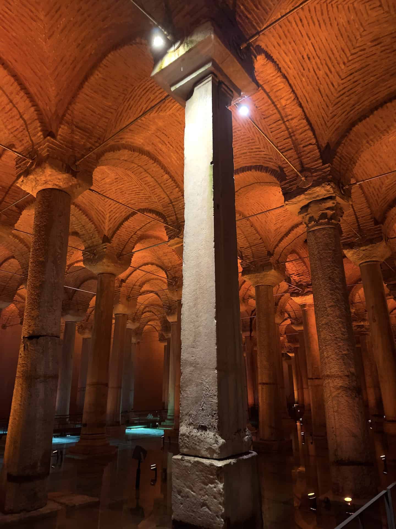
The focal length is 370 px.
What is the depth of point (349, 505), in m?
4.844
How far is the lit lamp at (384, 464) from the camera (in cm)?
673.4
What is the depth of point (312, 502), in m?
4.957
